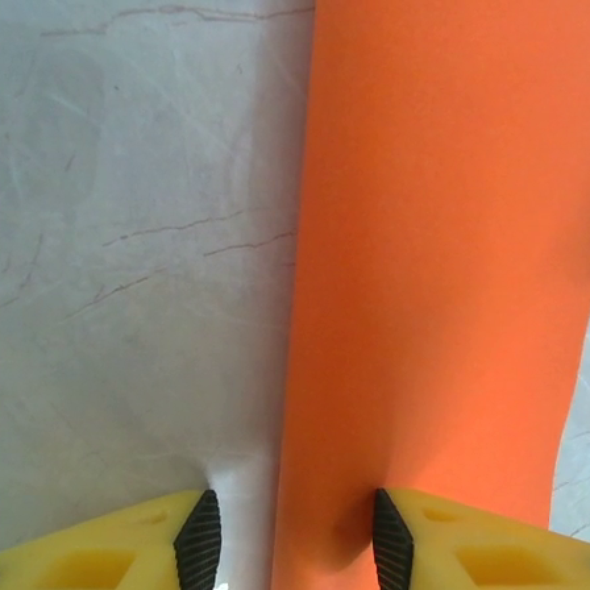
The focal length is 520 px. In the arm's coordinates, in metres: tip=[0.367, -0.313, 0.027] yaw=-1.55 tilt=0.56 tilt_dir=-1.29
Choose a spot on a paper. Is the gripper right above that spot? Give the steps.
Paper: at (455, 265)
Going straight down, the gripper lands at: (287, 507)
Gap right in the picture: about 0.036 m
Gap up in the picture: about 0.041 m
Picture right, in the arm's axes = (cos(yaw), sin(yaw)) = (cos(-1.55), sin(-1.55)) = (0.021, -1.000)
Picture up, in the arm's axes = (-sin(yaw), cos(yaw)) = (1.000, 0.021)
Move = gap right * picture right + gap up * picture up = 0.036 * (0.021, -1.000) + 0.041 * (1.000, 0.021) = (0.042, -0.035) m
Goal = tip + move = (0.367, -0.313) + (0.042, -0.035) = (0.409, -0.348) m
Length of the move = sqrt(0.042^2 + (-0.035)^2) = 0.055 m
Lined up (within 0.02 m)? 0.055 >= 0.02, so no
